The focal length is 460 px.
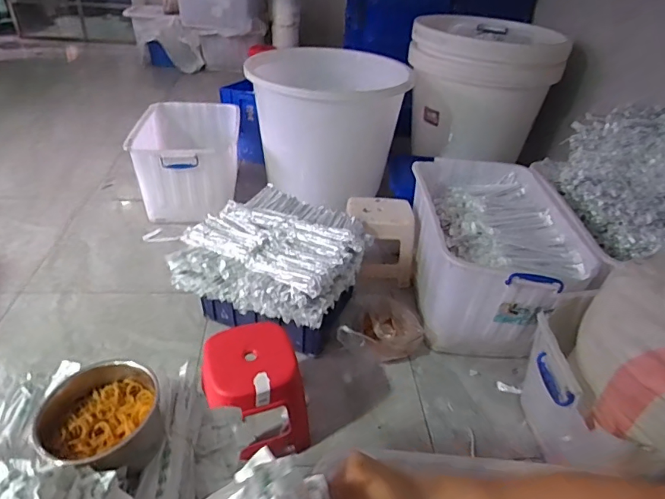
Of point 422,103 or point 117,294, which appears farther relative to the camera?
point 422,103

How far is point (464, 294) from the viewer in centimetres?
156.2

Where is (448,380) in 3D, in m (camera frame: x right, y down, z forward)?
(0.417, 0.471, 1.678)

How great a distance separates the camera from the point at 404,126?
2.58m

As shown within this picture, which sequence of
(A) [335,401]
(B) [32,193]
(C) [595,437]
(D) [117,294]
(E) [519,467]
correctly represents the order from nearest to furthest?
1. (E) [519,467]
2. (C) [595,437]
3. (A) [335,401]
4. (D) [117,294]
5. (B) [32,193]

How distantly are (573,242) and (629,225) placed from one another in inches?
8.65

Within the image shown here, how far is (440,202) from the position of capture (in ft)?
6.83

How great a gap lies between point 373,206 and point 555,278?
772 millimetres

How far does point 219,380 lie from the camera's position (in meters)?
1.24

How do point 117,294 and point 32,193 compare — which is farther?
point 32,193

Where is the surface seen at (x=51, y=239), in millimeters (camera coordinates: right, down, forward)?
(-1289, -48, 2127)

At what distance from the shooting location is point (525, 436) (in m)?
1.50

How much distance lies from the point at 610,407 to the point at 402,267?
3.076ft

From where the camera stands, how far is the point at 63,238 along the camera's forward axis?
214.4cm

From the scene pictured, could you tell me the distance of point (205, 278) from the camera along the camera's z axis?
155.6 cm

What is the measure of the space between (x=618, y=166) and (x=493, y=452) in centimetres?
116.1

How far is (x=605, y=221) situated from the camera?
1.79 metres

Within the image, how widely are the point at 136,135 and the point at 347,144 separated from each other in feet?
3.34

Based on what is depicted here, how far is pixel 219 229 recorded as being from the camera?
167.6cm

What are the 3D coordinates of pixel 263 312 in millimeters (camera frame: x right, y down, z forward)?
(-227, 208, 1533)

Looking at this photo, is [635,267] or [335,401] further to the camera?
[335,401]

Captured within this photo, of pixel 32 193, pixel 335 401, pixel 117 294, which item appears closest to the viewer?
pixel 335 401

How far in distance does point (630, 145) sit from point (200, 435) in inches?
69.63
